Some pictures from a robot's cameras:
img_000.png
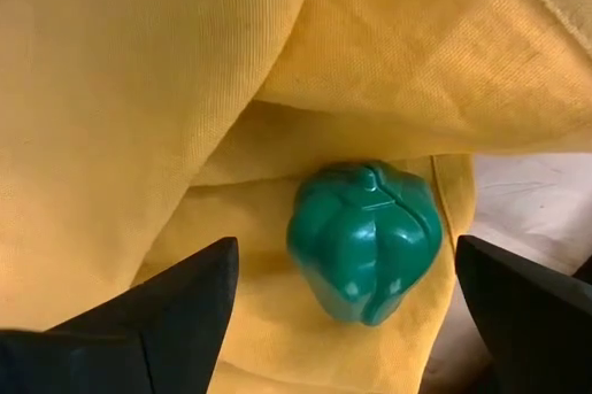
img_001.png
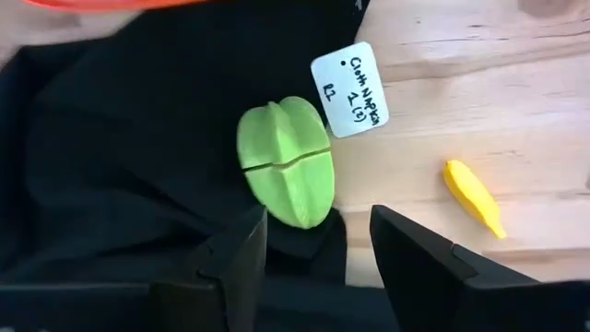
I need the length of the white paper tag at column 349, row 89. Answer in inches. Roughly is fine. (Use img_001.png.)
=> 2 in.
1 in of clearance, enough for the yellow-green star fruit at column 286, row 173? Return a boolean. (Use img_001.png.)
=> False
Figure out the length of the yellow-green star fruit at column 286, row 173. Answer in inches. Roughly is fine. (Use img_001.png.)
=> 3 in.
